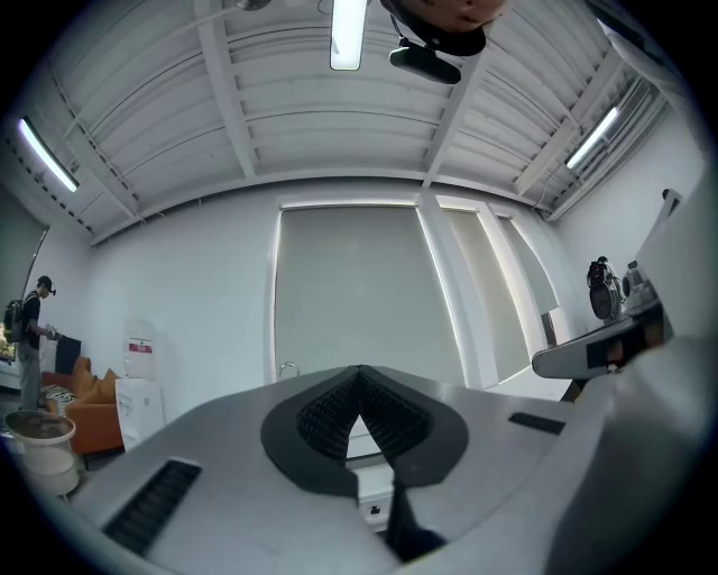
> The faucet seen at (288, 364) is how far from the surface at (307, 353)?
0.9 feet
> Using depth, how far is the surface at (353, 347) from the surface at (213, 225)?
5.7 feet
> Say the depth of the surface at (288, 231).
5.1 feet
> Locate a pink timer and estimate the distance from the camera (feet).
not found
